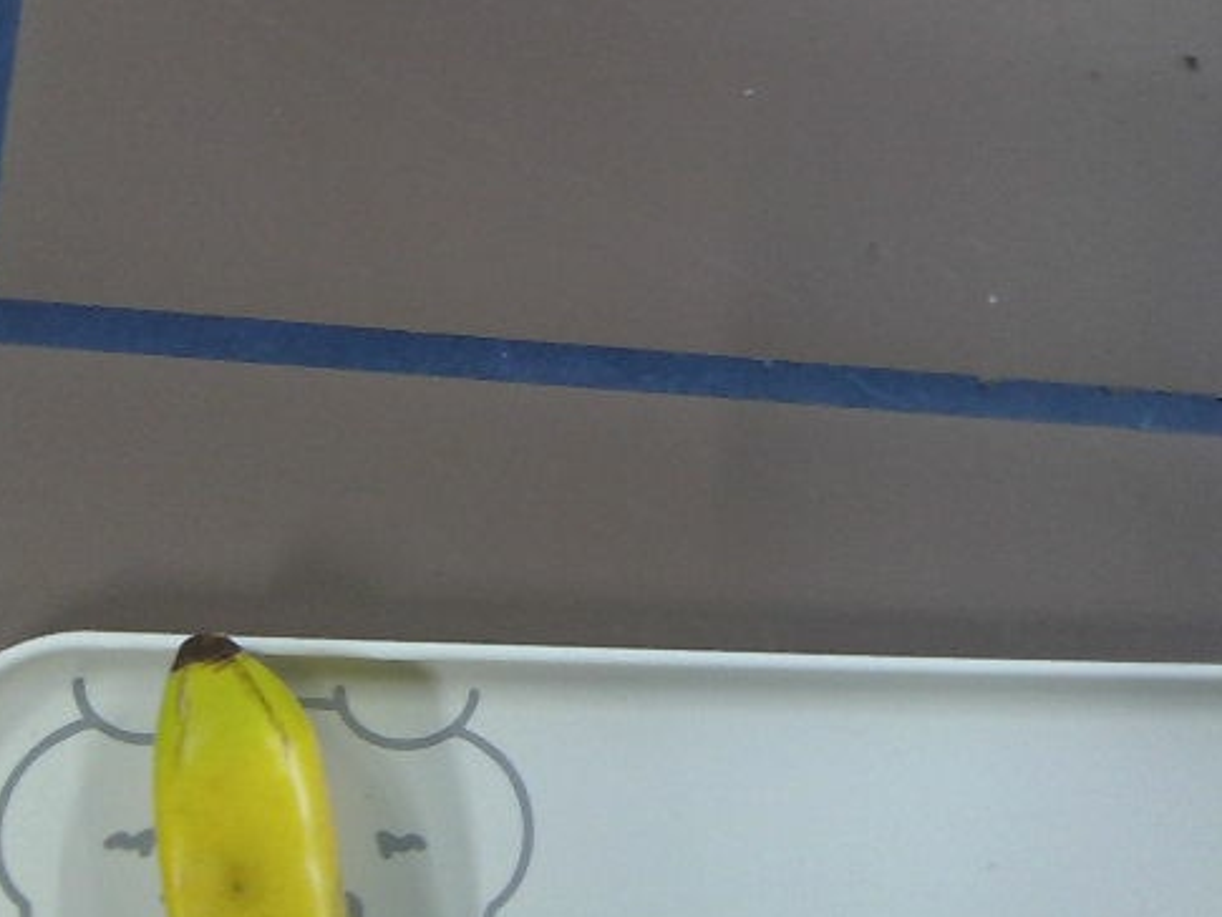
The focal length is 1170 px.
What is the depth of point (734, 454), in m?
0.270
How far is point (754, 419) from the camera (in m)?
0.271
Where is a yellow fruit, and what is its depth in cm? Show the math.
Location: (240, 789)
Endpoints: (157, 806), (325, 783)
Apparent span = sqrt((325 - 157)**2 + (806 - 783)**2) = 170 px
True span ~ 3.0 cm
Depth = focal length * true span / apparent span = 1170 * 3.0 / 170 = 20.6 cm
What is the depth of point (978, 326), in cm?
27.9
